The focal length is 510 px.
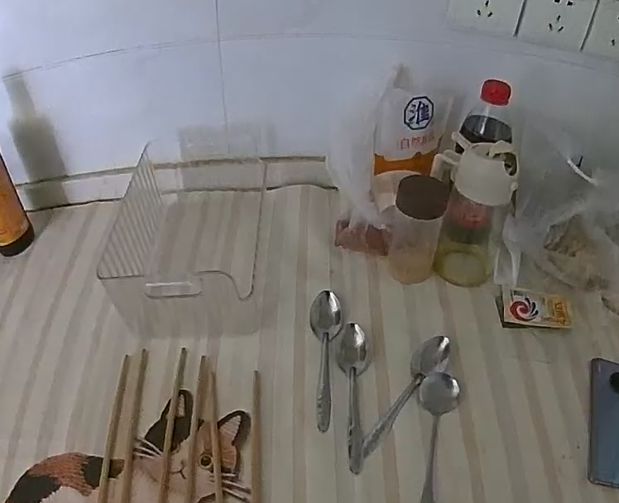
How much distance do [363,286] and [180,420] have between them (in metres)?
0.252

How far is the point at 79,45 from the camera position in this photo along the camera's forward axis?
560 mm

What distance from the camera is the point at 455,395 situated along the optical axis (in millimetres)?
470

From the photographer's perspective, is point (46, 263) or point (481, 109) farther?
point (46, 263)

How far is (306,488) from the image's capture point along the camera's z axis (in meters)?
0.414

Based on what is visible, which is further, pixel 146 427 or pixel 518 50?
pixel 518 50

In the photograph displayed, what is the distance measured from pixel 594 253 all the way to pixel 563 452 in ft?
0.824

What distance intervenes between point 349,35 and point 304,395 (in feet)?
1.333

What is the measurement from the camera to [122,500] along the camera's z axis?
404mm

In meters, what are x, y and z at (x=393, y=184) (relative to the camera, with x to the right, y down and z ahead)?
(0.092, -0.077, 0.572)

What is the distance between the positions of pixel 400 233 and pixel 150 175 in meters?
0.326

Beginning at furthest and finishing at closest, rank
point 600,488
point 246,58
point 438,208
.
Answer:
point 246,58
point 438,208
point 600,488

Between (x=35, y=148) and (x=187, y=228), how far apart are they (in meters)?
0.277

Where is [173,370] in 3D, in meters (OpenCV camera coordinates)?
(-0.143, 0.116, 0.507)

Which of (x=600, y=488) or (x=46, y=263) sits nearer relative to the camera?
(x=600, y=488)

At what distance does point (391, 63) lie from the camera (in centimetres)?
58.9

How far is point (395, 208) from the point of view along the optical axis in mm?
535

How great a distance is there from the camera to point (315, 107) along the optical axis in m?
0.639

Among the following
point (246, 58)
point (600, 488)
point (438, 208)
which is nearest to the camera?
point (600, 488)

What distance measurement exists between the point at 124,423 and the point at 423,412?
29.8 cm

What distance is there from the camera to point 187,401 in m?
0.481

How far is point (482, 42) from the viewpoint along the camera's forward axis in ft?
1.826

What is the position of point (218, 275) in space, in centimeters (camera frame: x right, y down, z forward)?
(-8.3, 2.0, 46.4)
